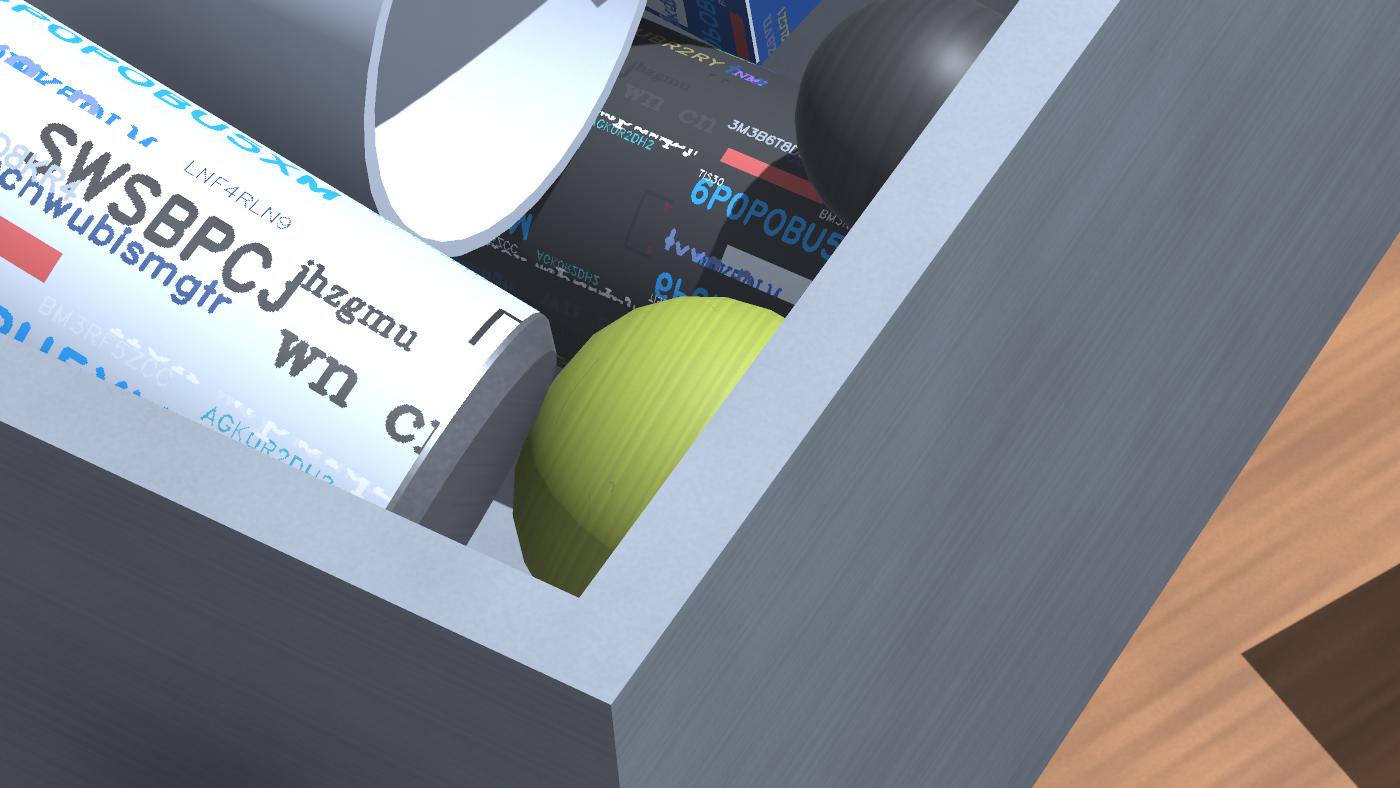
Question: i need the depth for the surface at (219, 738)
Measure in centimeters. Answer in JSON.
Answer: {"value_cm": 80.4}

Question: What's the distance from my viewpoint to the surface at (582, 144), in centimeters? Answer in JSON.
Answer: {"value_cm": 93.7}

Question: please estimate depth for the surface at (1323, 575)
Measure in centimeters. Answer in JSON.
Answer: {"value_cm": 95.1}

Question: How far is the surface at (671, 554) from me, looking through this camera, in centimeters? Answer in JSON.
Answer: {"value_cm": 74.9}

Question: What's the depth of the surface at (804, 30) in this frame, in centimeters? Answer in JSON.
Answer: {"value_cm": 103.1}

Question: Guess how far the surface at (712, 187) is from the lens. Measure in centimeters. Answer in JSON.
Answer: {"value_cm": 92.9}

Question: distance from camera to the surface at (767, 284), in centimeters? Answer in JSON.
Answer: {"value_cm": 92.3}

